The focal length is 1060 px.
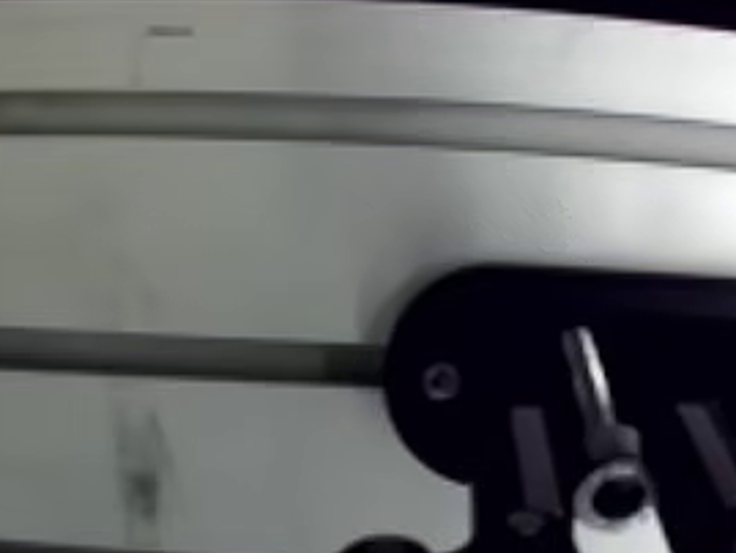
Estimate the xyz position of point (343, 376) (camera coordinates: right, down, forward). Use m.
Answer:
(-0.005, 0.021, 0.221)

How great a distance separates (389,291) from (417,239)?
0.012m

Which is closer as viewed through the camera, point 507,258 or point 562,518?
point 562,518

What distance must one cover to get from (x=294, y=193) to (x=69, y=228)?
0.155 ft

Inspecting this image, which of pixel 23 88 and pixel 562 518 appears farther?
pixel 23 88

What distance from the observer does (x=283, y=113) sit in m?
0.211

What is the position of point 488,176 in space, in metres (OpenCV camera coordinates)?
(0.024, -0.020, 0.208)

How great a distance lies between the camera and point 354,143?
8.18 inches

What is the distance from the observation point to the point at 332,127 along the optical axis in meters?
0.211

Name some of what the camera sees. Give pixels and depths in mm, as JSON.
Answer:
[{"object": "slotted aluminium counter", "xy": [91, 236], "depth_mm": 212}]

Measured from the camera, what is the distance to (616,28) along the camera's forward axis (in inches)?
7.96

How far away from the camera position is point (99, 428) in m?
0.220

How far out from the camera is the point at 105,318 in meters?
0.215

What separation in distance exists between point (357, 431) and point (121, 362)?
53 millimetres

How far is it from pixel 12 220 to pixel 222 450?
6.6 cm

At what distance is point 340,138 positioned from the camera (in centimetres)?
21.2

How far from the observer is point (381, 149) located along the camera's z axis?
20.8 centimetres
